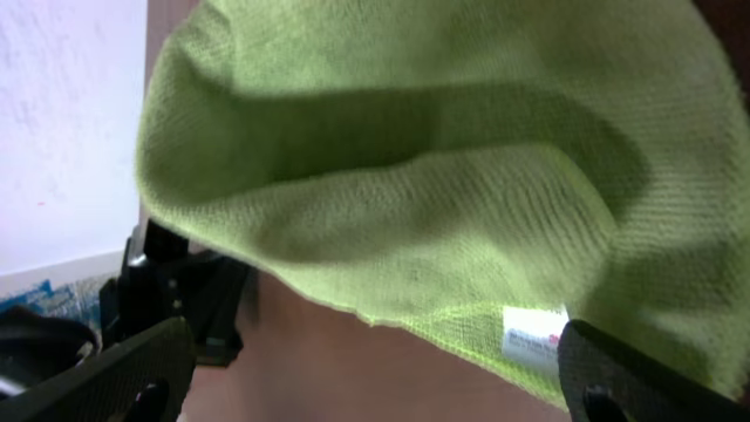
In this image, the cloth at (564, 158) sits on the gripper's right.
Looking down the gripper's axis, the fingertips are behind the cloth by 2.2 centimeters.
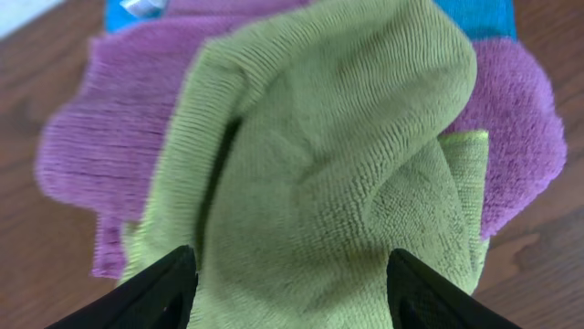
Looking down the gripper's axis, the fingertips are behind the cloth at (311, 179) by 2.7 centimeters.
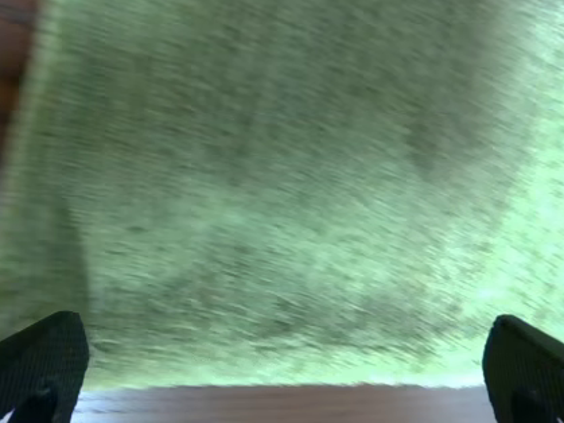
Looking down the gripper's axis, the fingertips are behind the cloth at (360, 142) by 5.2 centimeters.
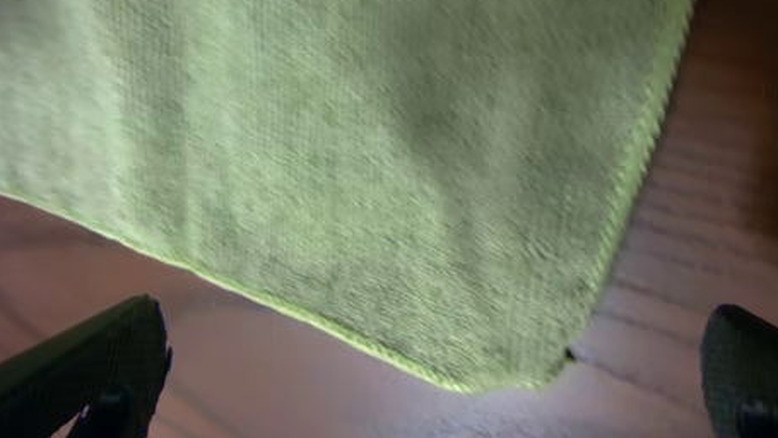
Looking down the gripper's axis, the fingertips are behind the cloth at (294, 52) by 6.7 centimeters.
